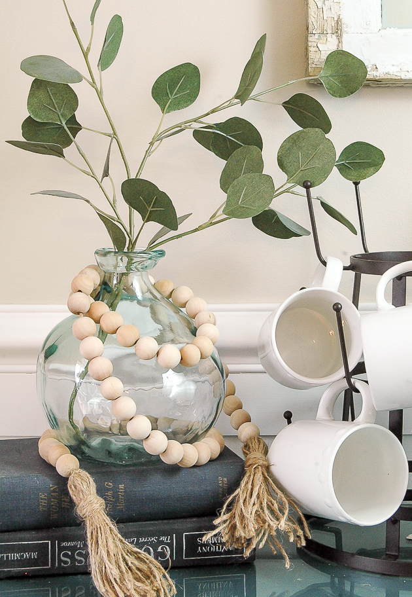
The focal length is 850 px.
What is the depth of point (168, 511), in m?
0.802
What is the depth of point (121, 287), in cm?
85.2
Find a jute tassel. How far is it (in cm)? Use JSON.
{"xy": [259, 508], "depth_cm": 79.2}
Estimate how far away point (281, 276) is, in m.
1.050
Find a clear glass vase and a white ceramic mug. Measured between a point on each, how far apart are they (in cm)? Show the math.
Clear glass vase: pixel (139, 378), depth ≈ 82.9 cm
White ceramic mug: pixel (311, 333), depth ≈ 87.9 cm
Gap in the image plane ≈ 18.0 cm
Depth gap = 87.9 - 82.9 = 5.0 cm
Distance = √(gap in the image plane² + depth gap²) = √(18.0² + 5.0²) = 18.7 cm
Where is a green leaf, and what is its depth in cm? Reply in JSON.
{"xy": [251, 72], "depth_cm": 84.7}
